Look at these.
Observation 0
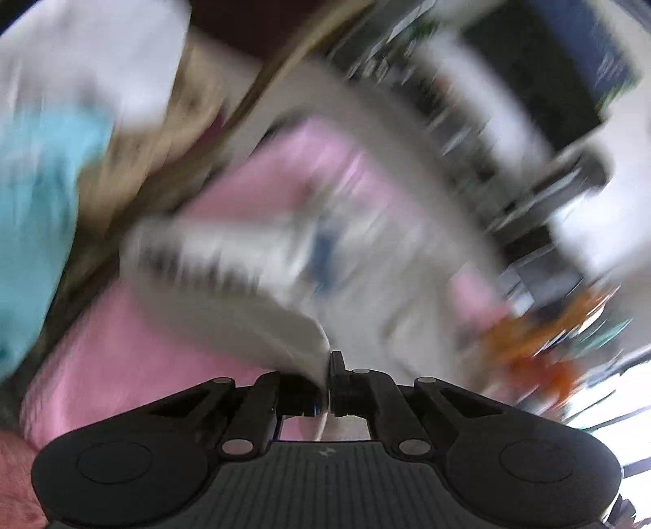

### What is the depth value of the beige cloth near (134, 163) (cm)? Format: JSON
{"estimate_cm": 20.0}

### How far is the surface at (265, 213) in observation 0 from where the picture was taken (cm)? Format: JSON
{"estimate_cm": 35.1}

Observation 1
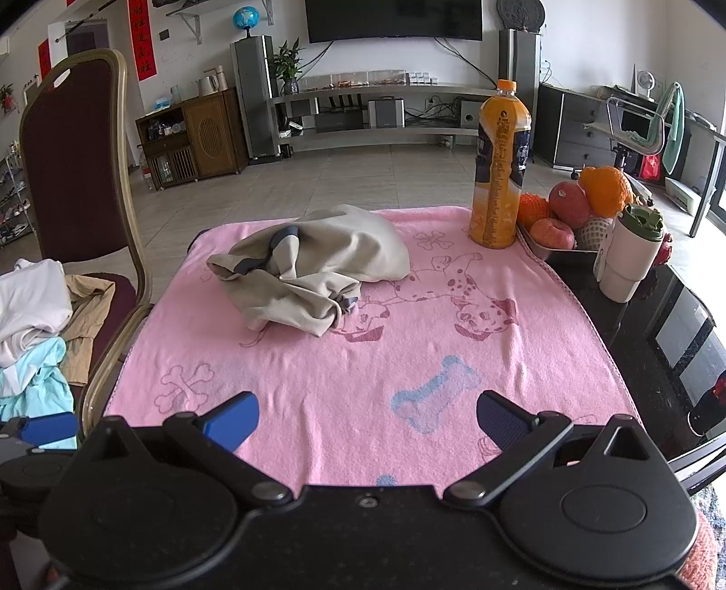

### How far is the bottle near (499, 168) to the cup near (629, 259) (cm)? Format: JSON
{"estimate_cm": 24.6}

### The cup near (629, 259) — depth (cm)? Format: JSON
{"estimate_cm": 39.4}

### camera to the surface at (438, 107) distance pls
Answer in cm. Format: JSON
{"estimate_cm": 205.3}

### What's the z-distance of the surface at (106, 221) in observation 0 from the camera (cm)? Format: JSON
{"estimate_cm": 19.6}

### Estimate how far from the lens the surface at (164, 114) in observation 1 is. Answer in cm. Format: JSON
{"estimate_cm": 178.0}

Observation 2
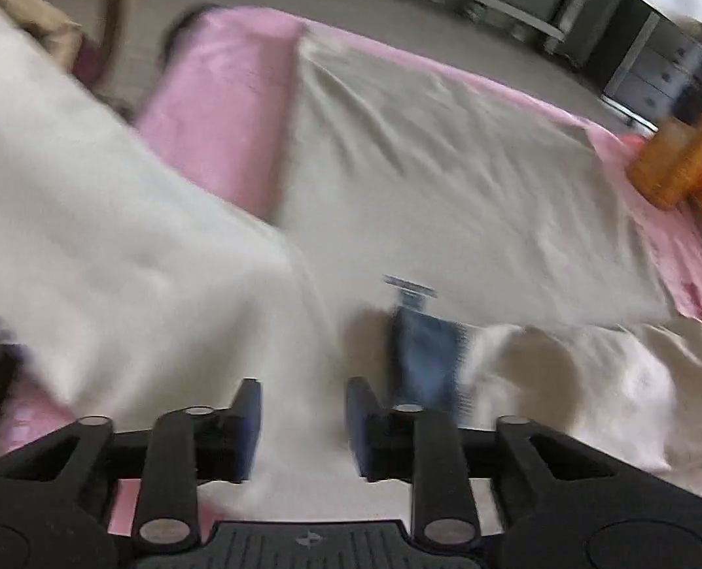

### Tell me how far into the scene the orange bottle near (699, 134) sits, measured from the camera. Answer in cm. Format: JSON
{"estimate_cm": 46.0}

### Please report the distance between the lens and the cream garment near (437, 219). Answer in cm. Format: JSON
{"estimate_cm": 35.4}

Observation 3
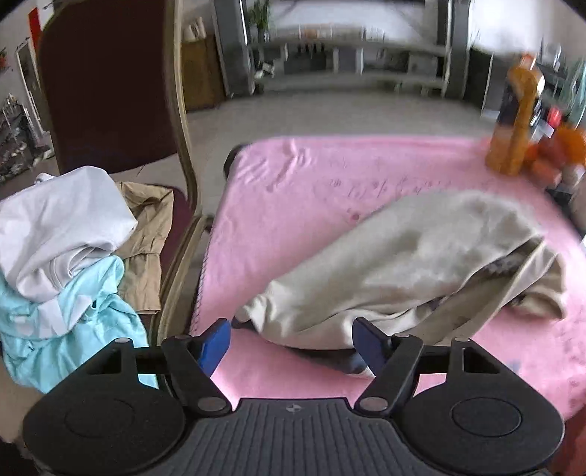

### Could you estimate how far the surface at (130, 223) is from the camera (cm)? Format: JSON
{"estimate_cm": 27.3}

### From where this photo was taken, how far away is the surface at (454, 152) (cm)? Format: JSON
{"estimate_cm": 54.2}

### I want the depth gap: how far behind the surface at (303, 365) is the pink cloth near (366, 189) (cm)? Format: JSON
{"estimate_cm": 19.4}

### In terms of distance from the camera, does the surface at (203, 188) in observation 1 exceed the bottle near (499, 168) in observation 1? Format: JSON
{"estimate": true}

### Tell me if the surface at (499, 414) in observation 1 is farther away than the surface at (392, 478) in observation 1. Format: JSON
{"estimate": false}

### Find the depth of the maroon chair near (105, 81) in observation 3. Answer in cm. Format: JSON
{"estimate_cm": 36.0}

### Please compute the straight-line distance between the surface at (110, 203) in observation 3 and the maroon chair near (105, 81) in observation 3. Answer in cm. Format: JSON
{"estimate_cm": 29.3}

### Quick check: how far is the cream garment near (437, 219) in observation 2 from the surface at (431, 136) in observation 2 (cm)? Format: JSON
{"estimate_cm": 11.7}

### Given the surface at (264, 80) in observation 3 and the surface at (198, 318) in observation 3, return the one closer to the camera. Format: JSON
{"estimate": "surface at (198, 318) in observation 3"}

